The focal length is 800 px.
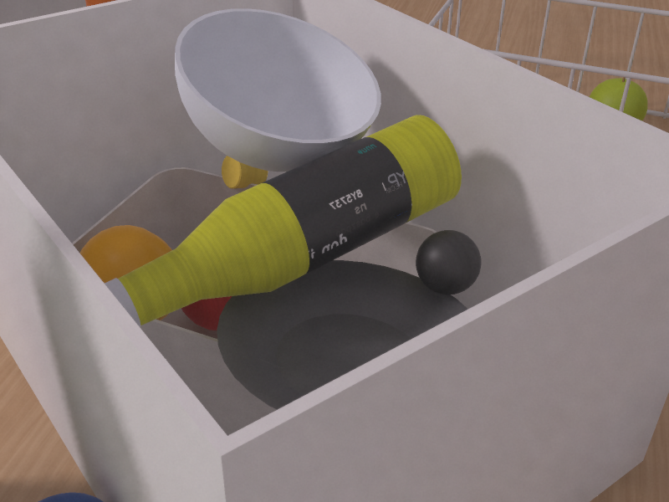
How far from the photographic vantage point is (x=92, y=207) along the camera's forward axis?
0.64m

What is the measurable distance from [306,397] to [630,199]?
0.27 meters

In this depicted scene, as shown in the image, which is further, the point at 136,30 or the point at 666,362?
the point at 136,30

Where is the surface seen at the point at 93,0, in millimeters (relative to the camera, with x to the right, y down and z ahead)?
(-265, -275, 882)

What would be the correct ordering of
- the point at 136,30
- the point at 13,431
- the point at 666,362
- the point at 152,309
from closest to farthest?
the point at 152,309 < the point at 666,362 < the point at 13,431 < the point at 136,30

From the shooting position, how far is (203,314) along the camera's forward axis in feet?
1.89

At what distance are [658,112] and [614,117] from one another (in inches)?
20.96

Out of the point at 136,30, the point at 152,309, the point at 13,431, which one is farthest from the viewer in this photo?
the point at 136,30

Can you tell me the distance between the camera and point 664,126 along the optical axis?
907 millimetres

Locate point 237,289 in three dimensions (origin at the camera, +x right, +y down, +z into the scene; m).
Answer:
(-0.055, 0.021, 0.450)

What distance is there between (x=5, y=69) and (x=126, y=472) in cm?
30.7

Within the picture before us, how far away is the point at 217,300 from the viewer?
1.866 feet

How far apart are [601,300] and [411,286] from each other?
16.1cm

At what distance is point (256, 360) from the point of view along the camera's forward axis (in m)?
0.44

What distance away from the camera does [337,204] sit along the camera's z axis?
1.510ft

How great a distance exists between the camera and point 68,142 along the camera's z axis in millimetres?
602

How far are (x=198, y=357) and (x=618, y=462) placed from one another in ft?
0.88

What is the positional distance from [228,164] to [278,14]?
0.402 feet

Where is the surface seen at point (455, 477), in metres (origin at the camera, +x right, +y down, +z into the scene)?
(0.054, 0.102, 0.362)

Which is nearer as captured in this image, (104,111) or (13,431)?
(13,431)

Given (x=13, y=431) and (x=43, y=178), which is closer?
(x=13, y=431)

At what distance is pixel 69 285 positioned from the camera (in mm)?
343

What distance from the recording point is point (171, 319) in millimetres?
623
